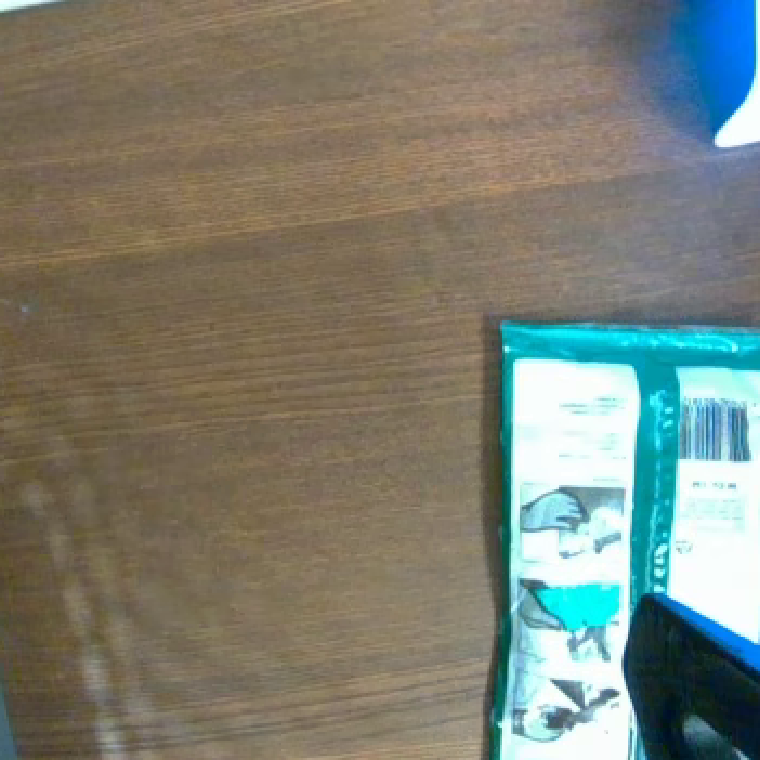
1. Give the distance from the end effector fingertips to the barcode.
0.328 metres
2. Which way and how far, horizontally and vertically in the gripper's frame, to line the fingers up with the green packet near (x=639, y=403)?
0.176 metres to the right, 0.086 metres down
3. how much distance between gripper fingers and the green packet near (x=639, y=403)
0.308 metres
